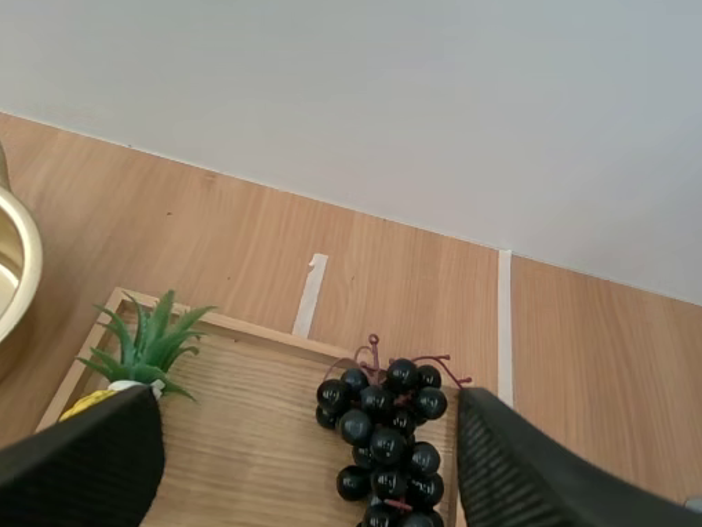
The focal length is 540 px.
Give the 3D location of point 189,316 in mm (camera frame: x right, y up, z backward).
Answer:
(-100, -33, -335)

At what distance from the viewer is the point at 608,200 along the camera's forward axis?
432mm

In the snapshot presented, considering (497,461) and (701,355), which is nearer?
(497,461)

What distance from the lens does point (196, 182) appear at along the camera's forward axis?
1.550 feet

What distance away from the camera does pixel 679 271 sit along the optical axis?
1.574 feet

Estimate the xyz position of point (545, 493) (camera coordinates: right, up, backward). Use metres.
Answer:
(0.026, -0.031, -0.071)

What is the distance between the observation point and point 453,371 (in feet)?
1.365

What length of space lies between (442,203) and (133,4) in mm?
280

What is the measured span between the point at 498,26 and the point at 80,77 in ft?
1.066

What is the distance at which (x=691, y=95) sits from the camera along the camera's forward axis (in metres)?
0.350

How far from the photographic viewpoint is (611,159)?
400 millimetres

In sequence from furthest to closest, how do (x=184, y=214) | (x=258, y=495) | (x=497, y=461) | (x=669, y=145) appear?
(x=184, y=214) → (x=669, y=145) → (x=258, y=495) → (x=497, y=461)

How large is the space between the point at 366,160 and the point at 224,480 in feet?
0.865

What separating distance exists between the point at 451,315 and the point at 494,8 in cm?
23.4

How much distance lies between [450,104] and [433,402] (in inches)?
8.37

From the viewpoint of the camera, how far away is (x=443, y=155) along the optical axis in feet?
1.401

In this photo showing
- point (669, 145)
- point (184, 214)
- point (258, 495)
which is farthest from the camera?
point (184, 214)

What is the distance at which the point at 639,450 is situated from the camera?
0.408 metres

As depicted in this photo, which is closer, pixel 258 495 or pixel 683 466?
pixel 258 495

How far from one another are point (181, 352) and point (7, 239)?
14.5 cm

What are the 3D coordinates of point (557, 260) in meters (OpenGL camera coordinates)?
(0.195, 0.003, -0.496)

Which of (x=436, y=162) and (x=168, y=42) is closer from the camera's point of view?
(x=168, y=42)

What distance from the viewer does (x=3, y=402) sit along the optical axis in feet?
1.117
